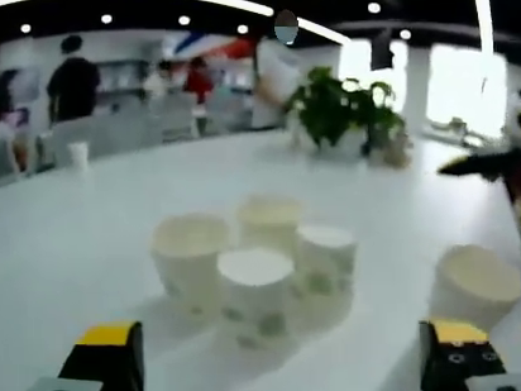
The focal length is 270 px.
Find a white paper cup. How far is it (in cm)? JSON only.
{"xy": [189, 243], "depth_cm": 19.8}
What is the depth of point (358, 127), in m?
0.770
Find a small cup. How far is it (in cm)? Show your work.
Position in the image: (267, 218)
Endpoints: (238, 217), (297, 229)
Size in the image = sqrt((297 - 238)^2 + (229 - 217)^2) = 60 px
True size: about 5.3 cm
Distance from the camera = focal length * true size / size in the image = 270 * 5.3 / 60 = 23.9 cm
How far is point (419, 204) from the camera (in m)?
0.513
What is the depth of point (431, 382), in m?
0.065
